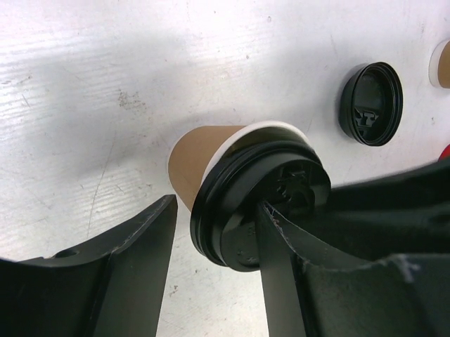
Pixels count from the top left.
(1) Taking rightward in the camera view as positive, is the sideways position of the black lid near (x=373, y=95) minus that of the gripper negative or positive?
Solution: Positive.
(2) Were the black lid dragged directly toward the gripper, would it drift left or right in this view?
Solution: Left.
